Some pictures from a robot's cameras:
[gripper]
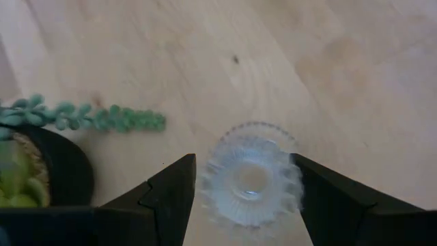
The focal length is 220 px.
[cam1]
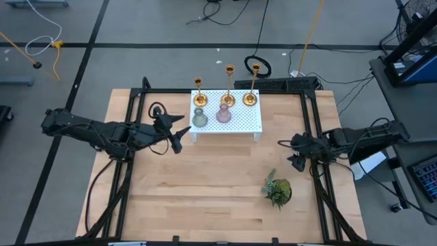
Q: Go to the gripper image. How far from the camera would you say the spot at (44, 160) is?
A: about 14.4 cm
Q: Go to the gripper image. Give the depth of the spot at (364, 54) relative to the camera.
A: about 16.7 cm
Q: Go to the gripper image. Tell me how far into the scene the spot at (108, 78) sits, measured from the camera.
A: about 21.3 cm
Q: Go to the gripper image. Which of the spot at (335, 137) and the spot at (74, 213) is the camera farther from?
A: the spot at (335, 137)
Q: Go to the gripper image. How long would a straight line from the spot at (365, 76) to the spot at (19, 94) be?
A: about 33.1 cm
